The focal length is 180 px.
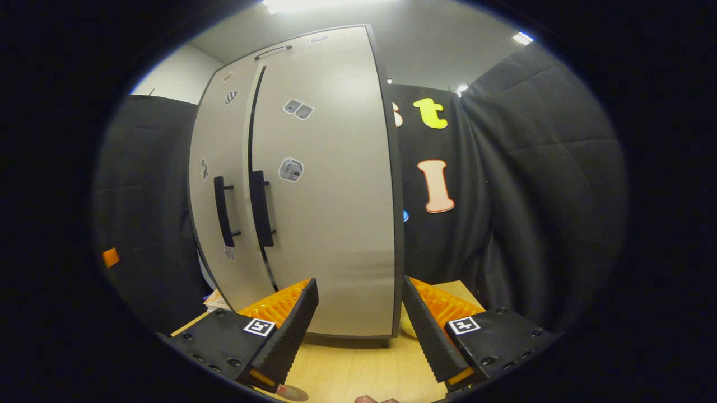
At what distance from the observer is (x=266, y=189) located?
26.8cm

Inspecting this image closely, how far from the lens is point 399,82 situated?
100.2cm

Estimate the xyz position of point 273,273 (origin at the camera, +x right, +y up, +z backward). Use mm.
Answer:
(-172, -155, -302)

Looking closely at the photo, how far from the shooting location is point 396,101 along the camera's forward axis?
911mm

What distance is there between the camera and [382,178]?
10.92 inches

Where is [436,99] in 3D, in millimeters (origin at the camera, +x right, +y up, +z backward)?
(540, 855, -966)

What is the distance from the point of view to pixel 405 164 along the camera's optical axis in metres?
0.878

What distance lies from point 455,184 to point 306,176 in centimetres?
91.0

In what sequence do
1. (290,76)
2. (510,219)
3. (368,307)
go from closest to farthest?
(290,76) < (368,307) < (510,219)

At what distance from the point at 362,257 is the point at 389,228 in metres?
0.075

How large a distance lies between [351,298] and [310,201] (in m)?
0.230

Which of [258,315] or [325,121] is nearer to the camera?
[258,315]

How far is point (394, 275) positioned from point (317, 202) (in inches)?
8.06

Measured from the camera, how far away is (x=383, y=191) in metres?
0.281

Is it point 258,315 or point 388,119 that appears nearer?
point 258,315

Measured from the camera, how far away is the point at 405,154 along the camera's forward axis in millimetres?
884

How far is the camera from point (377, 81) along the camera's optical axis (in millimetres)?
250
